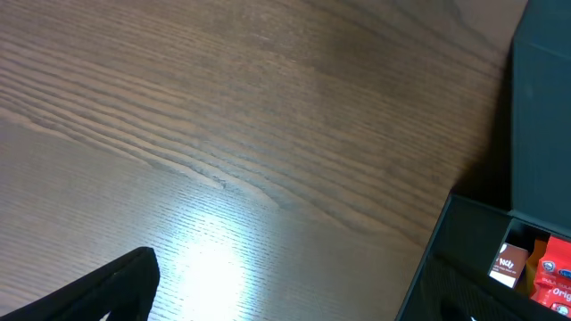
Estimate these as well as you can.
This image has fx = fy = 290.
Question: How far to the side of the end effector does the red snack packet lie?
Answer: 23.2 cm to the right

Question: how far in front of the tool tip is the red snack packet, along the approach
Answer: 10.9 cm

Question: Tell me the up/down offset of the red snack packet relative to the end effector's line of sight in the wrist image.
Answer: 13.4 cm down

